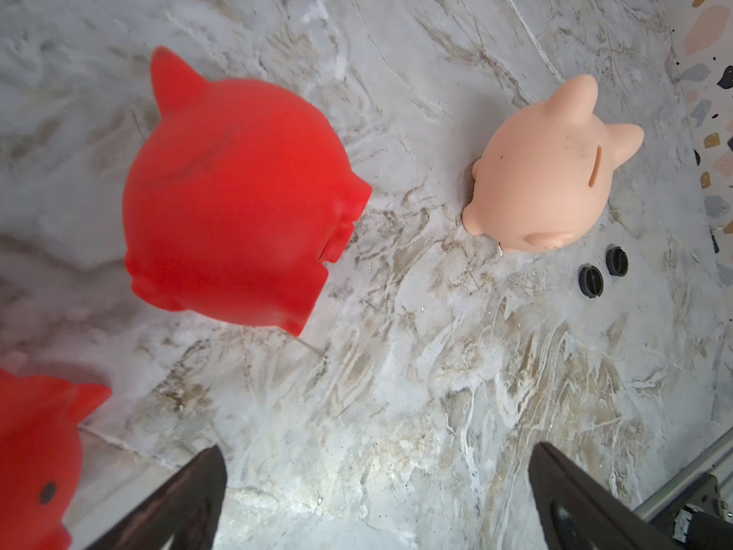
For the spot at pixel (450, 492) and the spot at pixel (464, 162), which is farther from the camera? Answer: the spot at pixel (464, 162)
What distance separates the spot at pixel (481, 42) from the camera? Answer: 33.6cm
What's the depth of the spot at pixel (541, 355) in this frame? Answer: 31.2cm
how far away is the spot at pixel (450, 492) from the spot at pixel (361, 520) Answer: 8.0cm
Checking: how far is the spot at pixel (541, 355) from the spot at pixel (464, 162)? Answer: 20.2cm
Order the spot at pixel (128, 107) and the spot at pixel (698, 69) by distance to the camera: which is closest? Answer: the spot at pixel (128, 107)
Give me the depth of the spot at pixel (361, 520). Answer: 22.1cm
